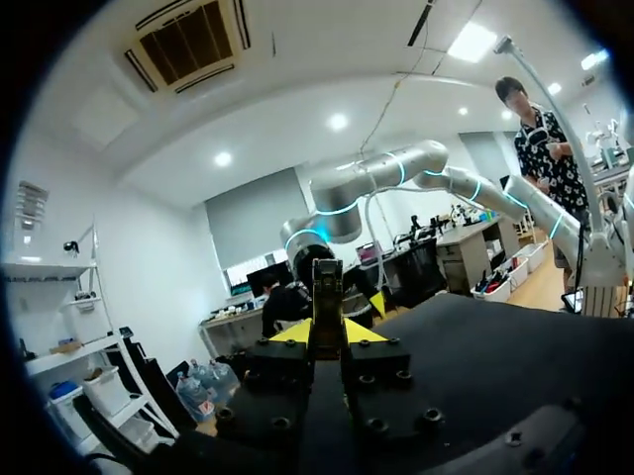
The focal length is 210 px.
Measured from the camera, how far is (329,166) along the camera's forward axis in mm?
3328

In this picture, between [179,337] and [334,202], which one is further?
[179,337]

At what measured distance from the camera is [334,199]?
449 millimetres

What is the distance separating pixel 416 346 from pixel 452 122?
4178mm

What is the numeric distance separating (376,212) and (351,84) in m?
2.00

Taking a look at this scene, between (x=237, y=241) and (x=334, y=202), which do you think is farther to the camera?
(x=237, y=241)

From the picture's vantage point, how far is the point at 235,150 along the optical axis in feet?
7.15

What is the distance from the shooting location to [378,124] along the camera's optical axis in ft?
8.70

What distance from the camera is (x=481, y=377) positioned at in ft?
0.77

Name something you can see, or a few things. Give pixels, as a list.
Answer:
- optical module (327,296)

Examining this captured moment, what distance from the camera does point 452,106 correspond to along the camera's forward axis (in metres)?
2.37

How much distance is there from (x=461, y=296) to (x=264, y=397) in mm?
743

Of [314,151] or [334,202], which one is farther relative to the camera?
[314,151]

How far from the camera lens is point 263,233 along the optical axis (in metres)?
3.22

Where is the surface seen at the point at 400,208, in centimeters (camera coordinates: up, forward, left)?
(54.9, 322.2, -120.1)

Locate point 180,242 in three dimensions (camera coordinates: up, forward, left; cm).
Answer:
(-1.5, 253.5, 215.6)

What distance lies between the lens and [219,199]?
322.8cm

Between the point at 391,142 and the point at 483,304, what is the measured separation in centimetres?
357.5
